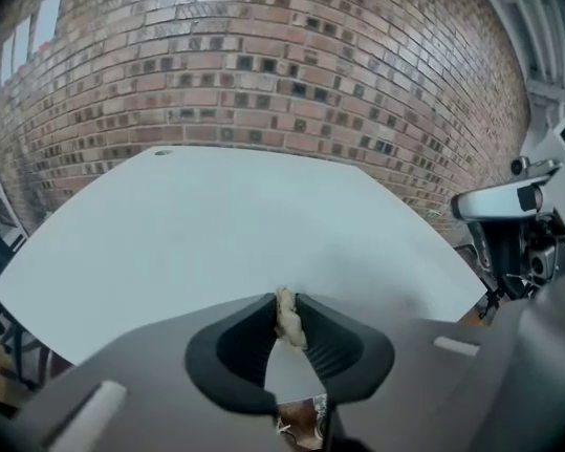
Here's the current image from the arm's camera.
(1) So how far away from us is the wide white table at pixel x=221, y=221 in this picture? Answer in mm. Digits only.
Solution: 212
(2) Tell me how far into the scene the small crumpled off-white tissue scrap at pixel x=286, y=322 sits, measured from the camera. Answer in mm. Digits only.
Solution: 98
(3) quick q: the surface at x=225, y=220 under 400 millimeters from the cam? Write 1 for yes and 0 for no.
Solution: 1
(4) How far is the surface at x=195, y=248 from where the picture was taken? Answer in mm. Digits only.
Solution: 171
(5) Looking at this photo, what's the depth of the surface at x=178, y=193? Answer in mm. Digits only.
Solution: 248
